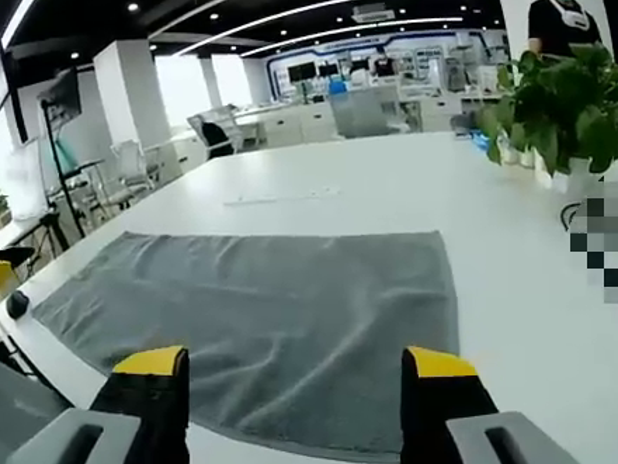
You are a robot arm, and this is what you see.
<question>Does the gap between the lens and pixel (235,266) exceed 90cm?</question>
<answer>nope</answer>
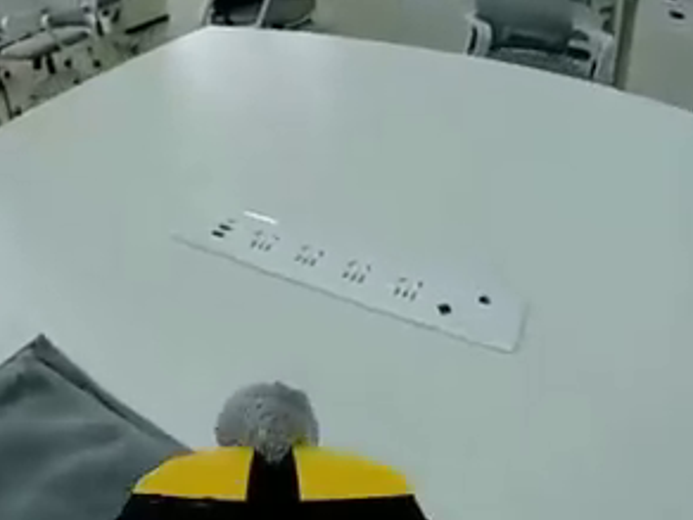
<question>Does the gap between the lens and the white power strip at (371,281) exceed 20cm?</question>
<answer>yep</answer>
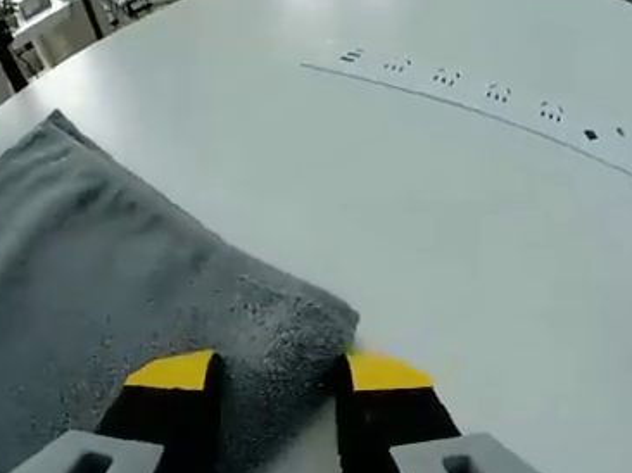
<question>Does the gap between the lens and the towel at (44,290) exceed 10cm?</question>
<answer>yep</answer>
